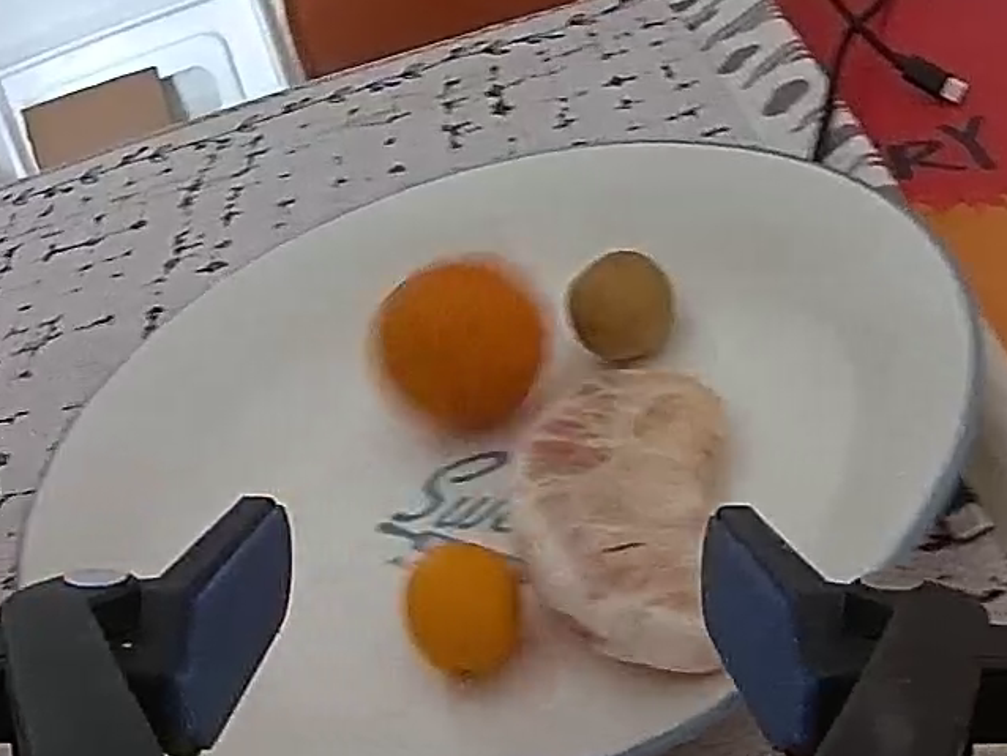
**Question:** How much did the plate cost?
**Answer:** The photo can't tell us that.

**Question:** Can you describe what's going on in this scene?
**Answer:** A gripper with dark fingers is held over a white oval plate with a blue rim, which has several round fruit-like items and a pale, pinkish peeled-looking piece on it. The plate rests on a light cloth with dark markings, and a black cable lies on a red surface in the background.

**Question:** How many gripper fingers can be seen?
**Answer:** Two gripper fingers.

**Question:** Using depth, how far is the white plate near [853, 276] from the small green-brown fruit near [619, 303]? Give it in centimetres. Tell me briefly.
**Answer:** roughly 5.7cm

